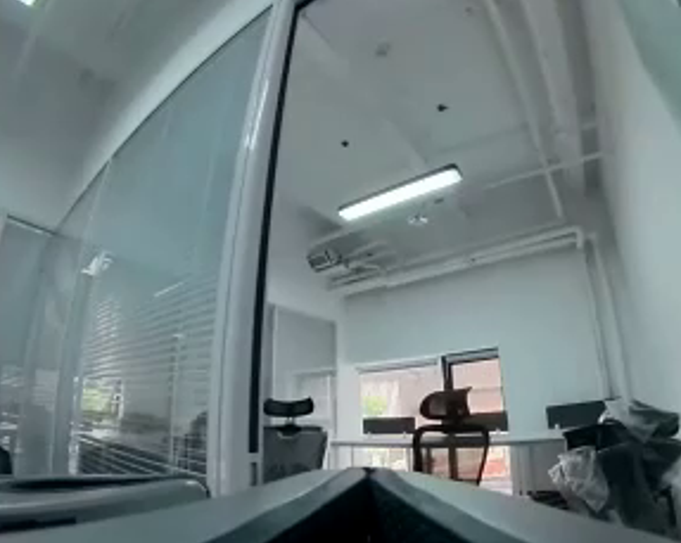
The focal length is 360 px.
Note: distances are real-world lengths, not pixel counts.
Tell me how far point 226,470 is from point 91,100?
11.949 feet

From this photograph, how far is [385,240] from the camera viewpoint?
5.081 meters

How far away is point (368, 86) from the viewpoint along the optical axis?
2.904 metres

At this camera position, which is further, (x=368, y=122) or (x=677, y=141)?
(x=368, y=122)

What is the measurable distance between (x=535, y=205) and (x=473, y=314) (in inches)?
63.95

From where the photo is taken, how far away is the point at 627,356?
10.214 ft

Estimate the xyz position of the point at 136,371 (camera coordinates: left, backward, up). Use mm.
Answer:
(571, -920, -268)

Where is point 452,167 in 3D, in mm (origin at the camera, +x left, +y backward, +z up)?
(-916, -2859, 883)

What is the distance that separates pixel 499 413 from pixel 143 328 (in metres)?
4.067

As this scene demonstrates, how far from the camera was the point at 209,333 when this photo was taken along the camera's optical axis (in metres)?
0.724

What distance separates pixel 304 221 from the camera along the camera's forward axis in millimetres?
5290

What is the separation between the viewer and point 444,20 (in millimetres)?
2327

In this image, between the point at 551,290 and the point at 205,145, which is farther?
the point at 551,290

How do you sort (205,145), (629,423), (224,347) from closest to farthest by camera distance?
(224,347) < (205,145) < (629,423)

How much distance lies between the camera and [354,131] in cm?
360.2

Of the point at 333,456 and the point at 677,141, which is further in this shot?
the point at 333,456

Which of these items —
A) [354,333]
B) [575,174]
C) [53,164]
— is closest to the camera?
[53,164]

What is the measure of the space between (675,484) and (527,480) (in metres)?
2.091

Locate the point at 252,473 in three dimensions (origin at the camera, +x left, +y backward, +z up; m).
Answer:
(0.161, -0.574, -0.351)

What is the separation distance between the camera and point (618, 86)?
1.820 metres

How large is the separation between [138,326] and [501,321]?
162.75 inches

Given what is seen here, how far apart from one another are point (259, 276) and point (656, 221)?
2.486 m

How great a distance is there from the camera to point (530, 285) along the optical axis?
4.044 m
